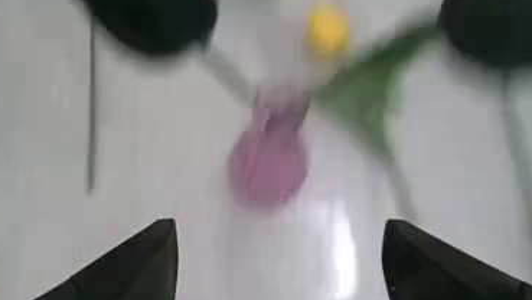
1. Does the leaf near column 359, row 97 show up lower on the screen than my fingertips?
no
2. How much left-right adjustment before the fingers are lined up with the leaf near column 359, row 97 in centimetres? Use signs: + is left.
-10
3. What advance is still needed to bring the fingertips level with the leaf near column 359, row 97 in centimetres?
33
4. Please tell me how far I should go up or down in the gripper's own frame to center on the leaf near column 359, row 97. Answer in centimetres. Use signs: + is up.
-4
